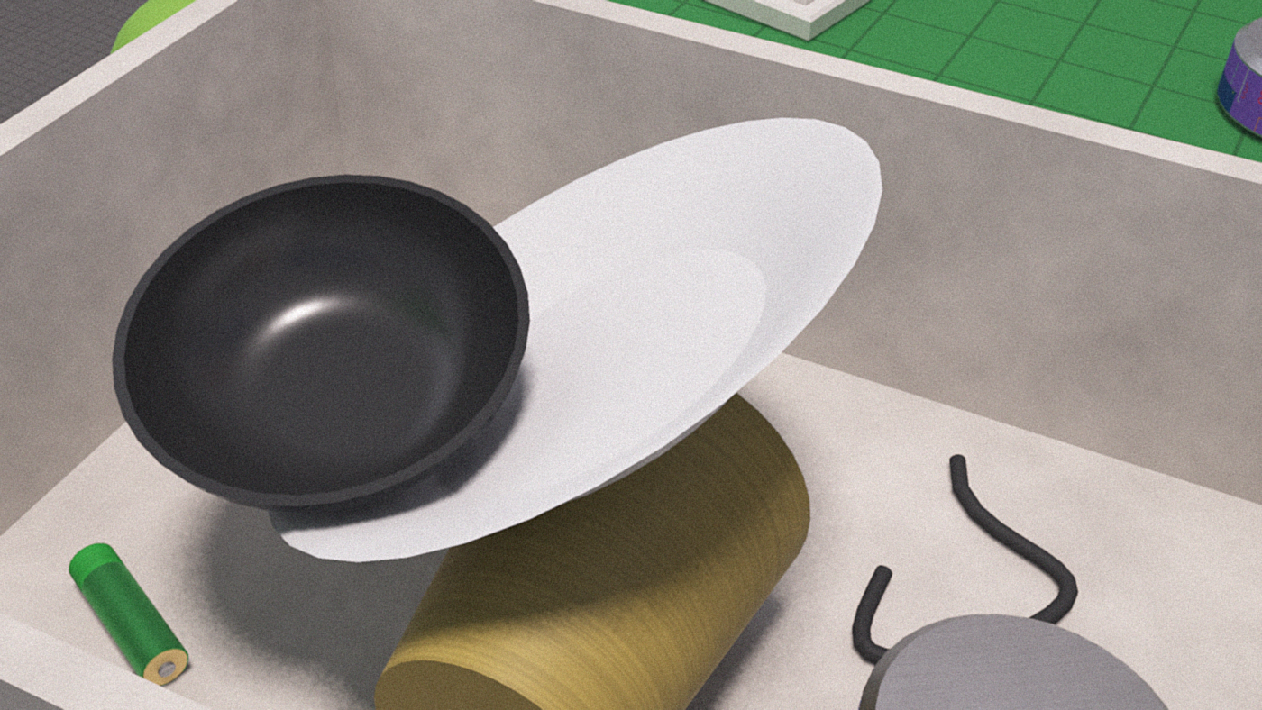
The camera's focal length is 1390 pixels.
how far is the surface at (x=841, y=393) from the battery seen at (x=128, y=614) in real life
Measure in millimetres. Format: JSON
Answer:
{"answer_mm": 250}
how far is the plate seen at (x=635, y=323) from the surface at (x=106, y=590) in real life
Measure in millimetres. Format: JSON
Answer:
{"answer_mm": 174}
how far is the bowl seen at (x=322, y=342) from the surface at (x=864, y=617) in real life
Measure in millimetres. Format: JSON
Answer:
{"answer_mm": 179}
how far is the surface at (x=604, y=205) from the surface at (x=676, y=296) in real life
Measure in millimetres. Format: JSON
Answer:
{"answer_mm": 62}
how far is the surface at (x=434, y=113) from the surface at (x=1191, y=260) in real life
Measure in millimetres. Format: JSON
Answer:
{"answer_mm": 270}
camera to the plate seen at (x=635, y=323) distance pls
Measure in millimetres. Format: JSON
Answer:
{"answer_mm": 377}
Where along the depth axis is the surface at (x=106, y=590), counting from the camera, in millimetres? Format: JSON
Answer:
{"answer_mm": 404}
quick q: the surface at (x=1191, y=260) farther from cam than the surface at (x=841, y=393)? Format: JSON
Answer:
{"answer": false}
